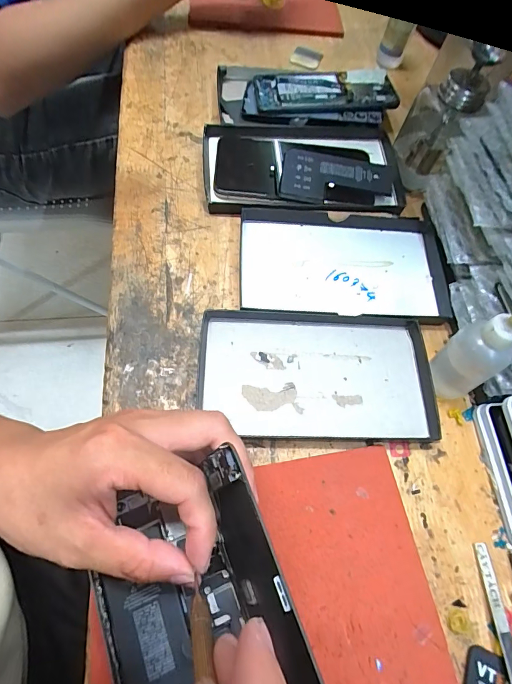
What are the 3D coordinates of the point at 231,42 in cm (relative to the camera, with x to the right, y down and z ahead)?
(-2.4, -29.7, 37.5)

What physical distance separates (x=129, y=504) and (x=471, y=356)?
0.791 feet

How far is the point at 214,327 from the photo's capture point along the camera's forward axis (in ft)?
0.99

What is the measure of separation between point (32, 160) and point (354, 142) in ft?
1.48

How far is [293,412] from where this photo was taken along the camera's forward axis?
280mm

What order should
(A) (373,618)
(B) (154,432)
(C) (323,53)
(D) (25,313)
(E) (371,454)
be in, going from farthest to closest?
(D) (25,313), (C) (323,53), (E) (371,454), (A) (373,618), (B) (154,432)

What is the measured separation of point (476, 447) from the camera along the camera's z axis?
0.934 ft

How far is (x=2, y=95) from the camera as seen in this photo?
391 millimetres

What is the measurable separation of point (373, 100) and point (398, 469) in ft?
1.15

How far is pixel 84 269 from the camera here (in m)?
1.13

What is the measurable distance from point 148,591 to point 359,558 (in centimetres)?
13.1

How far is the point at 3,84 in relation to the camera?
1.238ft

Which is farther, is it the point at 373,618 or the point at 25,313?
the point at 25,313

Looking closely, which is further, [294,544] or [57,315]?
[57,315]

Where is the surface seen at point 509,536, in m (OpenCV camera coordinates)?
(0.173, 0.133, 0.258)

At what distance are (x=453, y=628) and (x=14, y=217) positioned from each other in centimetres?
81.5

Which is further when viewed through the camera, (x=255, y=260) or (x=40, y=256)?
(x=40, y=256)

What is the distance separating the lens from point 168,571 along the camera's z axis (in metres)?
0.19

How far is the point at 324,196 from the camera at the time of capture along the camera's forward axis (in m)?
0.35

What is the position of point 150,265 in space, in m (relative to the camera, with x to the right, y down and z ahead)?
(-0.090, -0.065, 0.321)

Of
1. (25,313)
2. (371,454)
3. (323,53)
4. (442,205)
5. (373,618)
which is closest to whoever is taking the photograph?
(373,618)

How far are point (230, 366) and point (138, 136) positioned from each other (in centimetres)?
25.9

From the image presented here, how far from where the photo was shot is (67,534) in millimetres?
184
